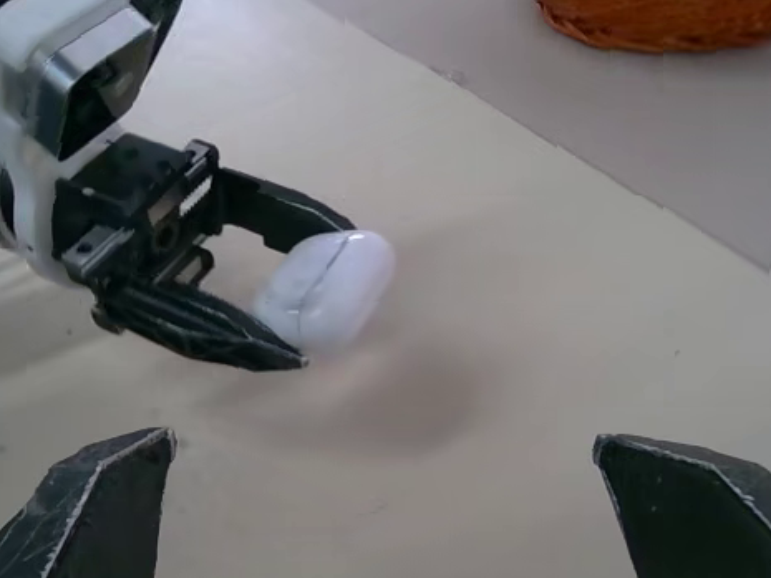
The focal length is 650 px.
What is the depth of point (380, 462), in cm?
25.2
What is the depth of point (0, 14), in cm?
18.8
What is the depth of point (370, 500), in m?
0.24
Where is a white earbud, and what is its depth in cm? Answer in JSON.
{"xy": [320, 297], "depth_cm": 21.5}
